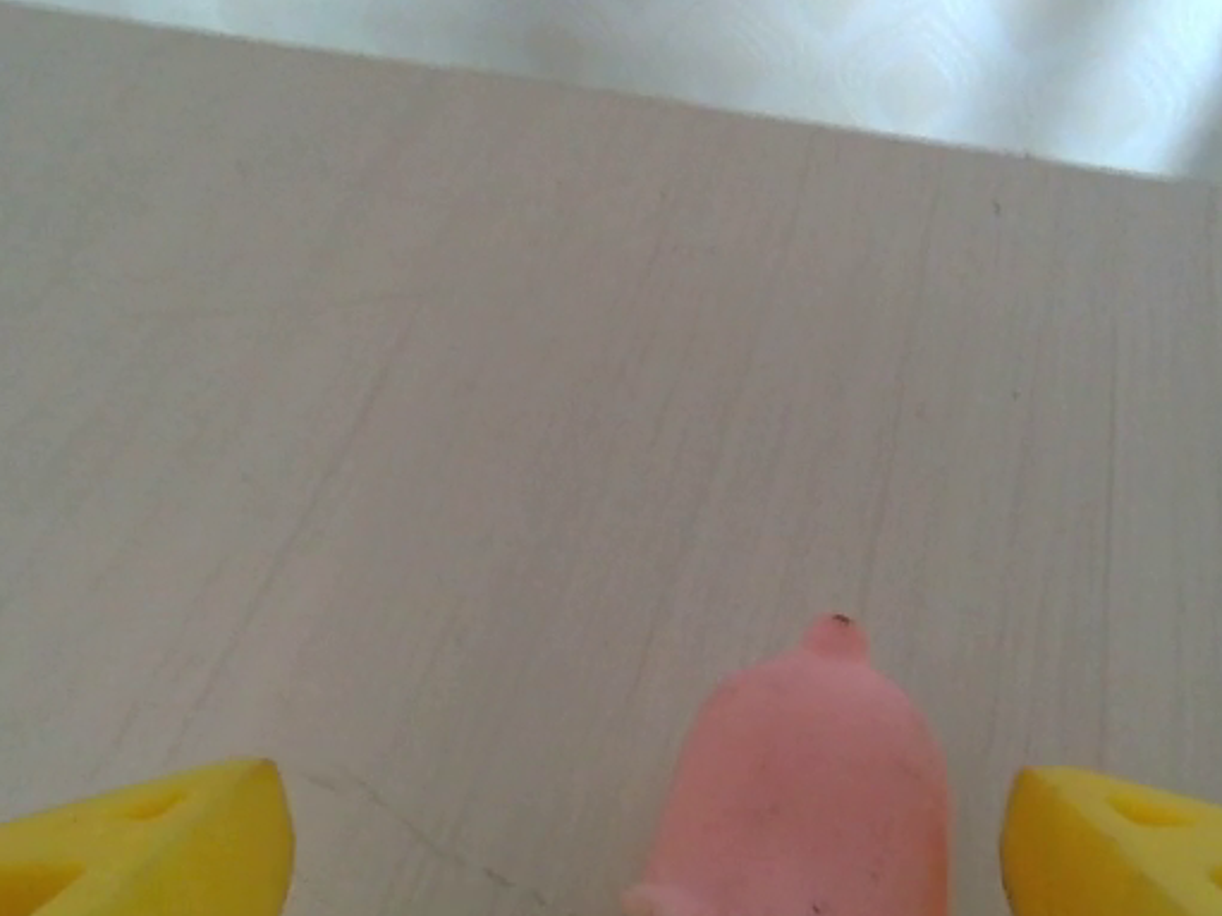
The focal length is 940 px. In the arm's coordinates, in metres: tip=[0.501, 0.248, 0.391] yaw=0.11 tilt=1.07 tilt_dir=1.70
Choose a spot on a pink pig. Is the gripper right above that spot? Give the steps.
Pink pig: at (792, 893)
Spot straight below the gripper: (647, 820)
Offset right in the image ≈ 0.013 m
Offset up in the image ≈ -0.008 m
Image right, in the arm's axes = (cos(yaw), sin(yaw)) = (cos(0.11), sin(0.11)) = (0.994, 0.110)
Image up, in the arm's axes = (-sin(yaw), cos(yaw)) = (-0.110, 0.994)
Move = offset right × image right + offset up × image up = 0.013 × (0.994, 0.110) + (-0.008) × (-0.110, 0.994) = (0.014, -0.007) m
Target = tip + move = (0.501, 0.248) + (0.014, -0.007) = (0.515, 0.241) m
Distance to move = √(0.014² + (-0.007)²) = 0.016 m
Lined up (within 0.02 m)? 0.016 < 0.02, so yes
